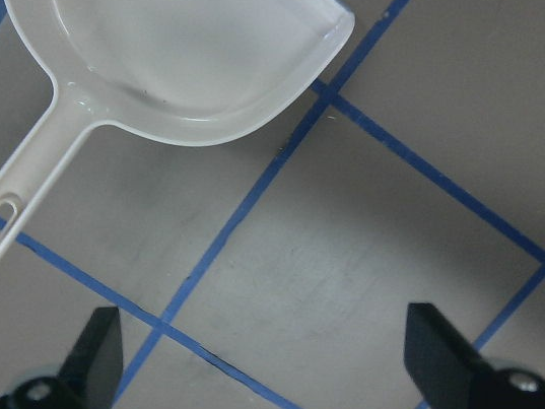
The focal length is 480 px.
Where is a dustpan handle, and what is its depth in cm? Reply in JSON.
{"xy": [13, 195], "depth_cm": 30.3}
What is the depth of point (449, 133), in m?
0.377
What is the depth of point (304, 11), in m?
0.354
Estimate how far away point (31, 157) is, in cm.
30.2
